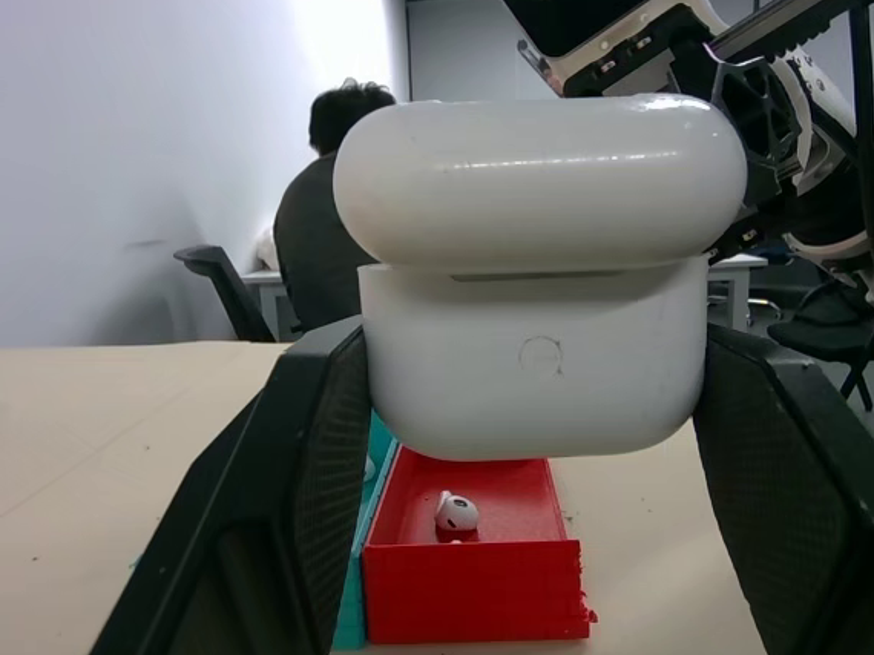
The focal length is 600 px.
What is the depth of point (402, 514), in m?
0.30
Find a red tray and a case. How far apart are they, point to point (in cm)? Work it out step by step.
Red tray: at (477, 554), depth ≈ 21.4 cm
Case: at (537, 289), depth ≈ 8.5 cm
Offset across the image ≈ 9.4 cm
Depth offset = 21.4 - 8.5 = 12.9 cm
Total distance = sqrt(offset across the image^2 + depth offset^2) = sqrt(9.4^2 + 12.9^2) = 16.0 cm
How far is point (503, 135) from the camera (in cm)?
7.5
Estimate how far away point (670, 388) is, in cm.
8.4
